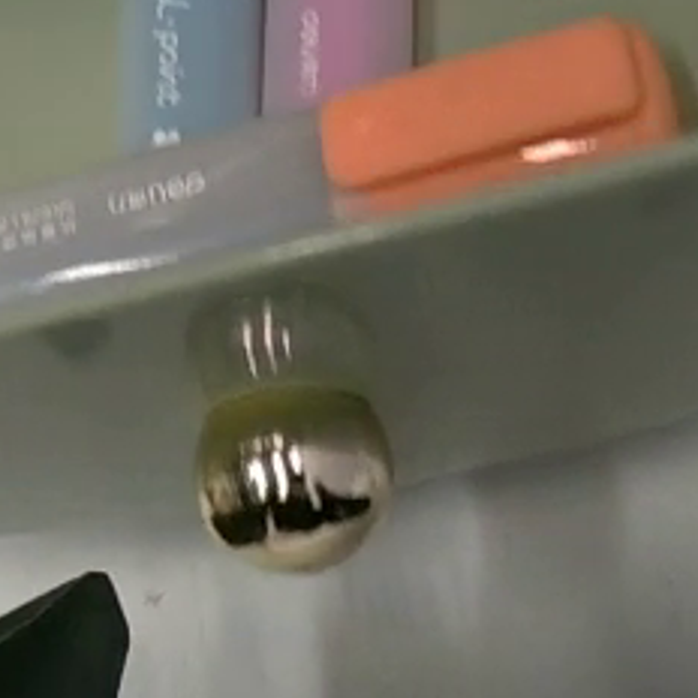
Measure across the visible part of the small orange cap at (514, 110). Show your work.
True span ≈ 4.4 cm
Endpoints: (325, 162), (662, 71)
Span in pixels = sqrt((662 - 325)^2 + (162 - 71)^2) = 349 px
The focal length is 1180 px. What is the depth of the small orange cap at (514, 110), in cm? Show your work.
Depth = focal length * true span / span in pixels = 1180 * 4.4 / 349 = 14.9 cm
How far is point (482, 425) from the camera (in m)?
0.154
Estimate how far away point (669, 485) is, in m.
0.179
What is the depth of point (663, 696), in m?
0.171
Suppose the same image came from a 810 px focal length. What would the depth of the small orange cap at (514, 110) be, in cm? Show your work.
Depth = focal length * true span / span in pixels = 810 * 4.4 / 349 = 10.2 cm
